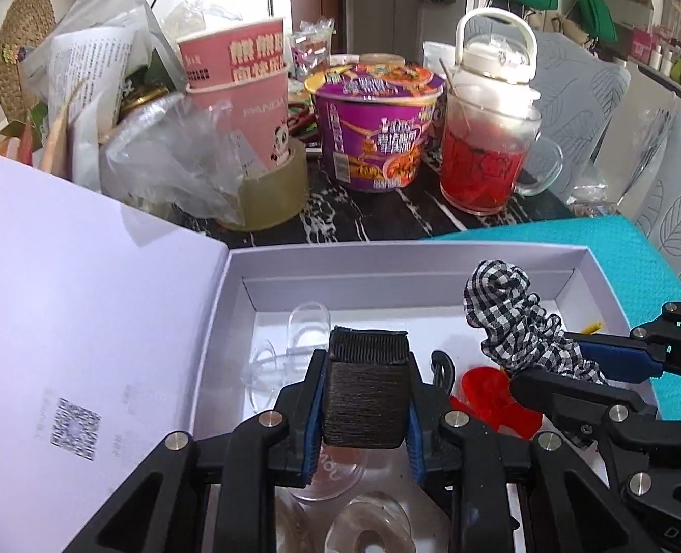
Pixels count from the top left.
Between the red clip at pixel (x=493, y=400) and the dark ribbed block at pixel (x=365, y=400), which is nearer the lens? The dark ribbed block
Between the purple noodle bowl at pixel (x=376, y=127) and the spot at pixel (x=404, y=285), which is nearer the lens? The spot at pixel (x=404, y=285)
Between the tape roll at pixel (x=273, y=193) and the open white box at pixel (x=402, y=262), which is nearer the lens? The open white box
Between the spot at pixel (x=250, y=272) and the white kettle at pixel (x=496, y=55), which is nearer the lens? The spot at pixel (x=250, y=272)
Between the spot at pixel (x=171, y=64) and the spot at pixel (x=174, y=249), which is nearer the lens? The spot at pixel (x=174, y=249)
